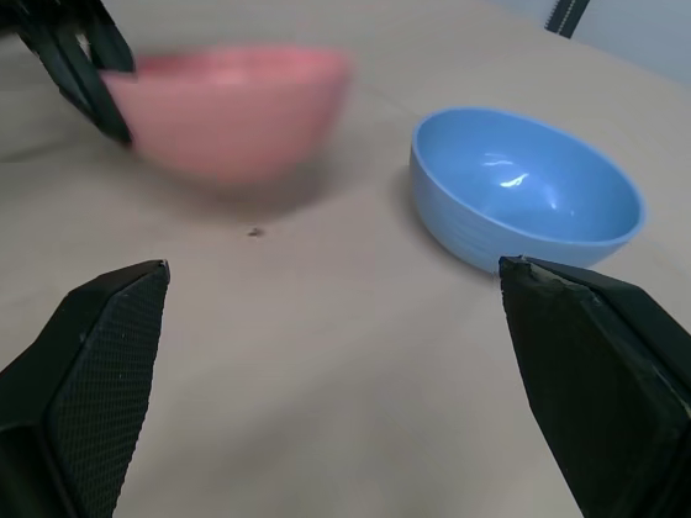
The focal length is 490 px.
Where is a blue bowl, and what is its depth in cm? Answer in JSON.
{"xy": [525, 185], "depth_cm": 32.8}
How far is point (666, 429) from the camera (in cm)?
5.6
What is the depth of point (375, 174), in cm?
33.9
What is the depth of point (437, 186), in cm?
25.8
